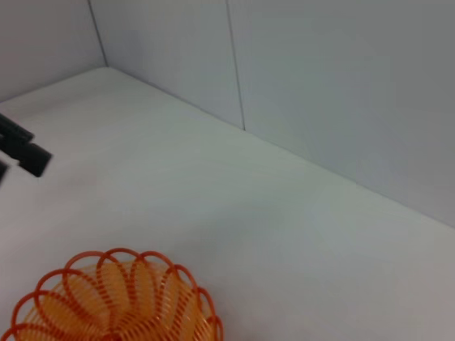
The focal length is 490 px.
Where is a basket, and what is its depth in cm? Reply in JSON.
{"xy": [148, 298], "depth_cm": 38.4}
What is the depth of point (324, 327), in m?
0.365
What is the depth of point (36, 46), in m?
0.797
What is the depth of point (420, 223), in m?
0.449
